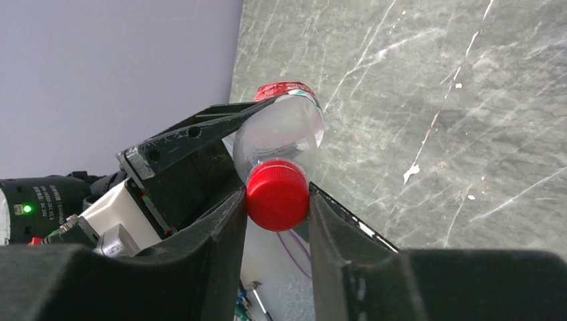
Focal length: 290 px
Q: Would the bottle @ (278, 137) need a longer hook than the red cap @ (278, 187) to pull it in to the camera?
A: Yes.
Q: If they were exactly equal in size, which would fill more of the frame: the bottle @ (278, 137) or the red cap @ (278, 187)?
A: The red cap.
